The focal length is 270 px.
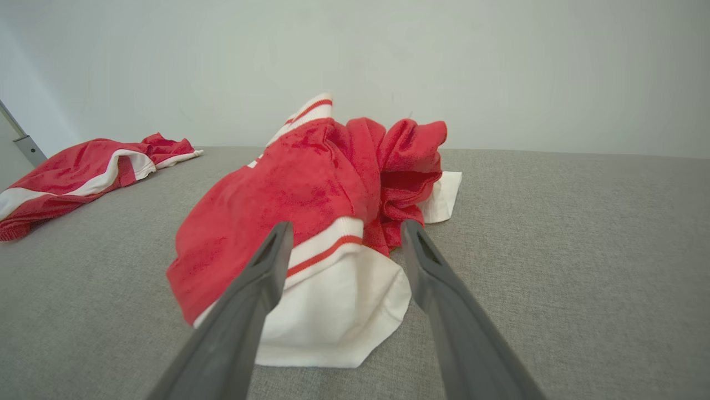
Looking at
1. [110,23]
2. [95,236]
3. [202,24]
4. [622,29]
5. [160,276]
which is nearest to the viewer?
[160,276]

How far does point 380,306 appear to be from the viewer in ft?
0.59

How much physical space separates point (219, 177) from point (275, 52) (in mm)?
324

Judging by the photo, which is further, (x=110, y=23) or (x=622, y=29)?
(x=110, y=23)

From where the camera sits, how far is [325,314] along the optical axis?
0.477 feet

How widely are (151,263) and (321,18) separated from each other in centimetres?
48.0

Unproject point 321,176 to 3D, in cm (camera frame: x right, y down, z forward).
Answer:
(-1.8, -2.4, 14.6)

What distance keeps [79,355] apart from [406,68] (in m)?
0.56

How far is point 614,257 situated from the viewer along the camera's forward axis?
7.53 inches

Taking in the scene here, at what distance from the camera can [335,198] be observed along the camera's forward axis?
144 mm

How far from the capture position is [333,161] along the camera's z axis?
15.2cm

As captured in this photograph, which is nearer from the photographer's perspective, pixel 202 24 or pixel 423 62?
pixel 423 62

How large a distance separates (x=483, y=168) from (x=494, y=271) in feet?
0.55

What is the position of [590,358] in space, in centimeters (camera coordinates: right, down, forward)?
(13.0, 7.6, 14.6)

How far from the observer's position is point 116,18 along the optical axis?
0.60 m

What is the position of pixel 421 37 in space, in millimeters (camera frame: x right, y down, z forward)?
(110, -307, 450)

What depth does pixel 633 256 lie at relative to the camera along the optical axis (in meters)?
0.19

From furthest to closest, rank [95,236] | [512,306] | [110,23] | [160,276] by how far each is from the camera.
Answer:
1. [110,23]
2. [95,236]
3. [160,276]
4. [512,306]

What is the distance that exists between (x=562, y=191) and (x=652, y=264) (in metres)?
0.10

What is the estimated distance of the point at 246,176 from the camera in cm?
17.5

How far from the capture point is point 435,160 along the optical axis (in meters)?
0.18

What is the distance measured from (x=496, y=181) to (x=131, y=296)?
364 mm

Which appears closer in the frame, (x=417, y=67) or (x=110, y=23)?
(x=417, y=67)
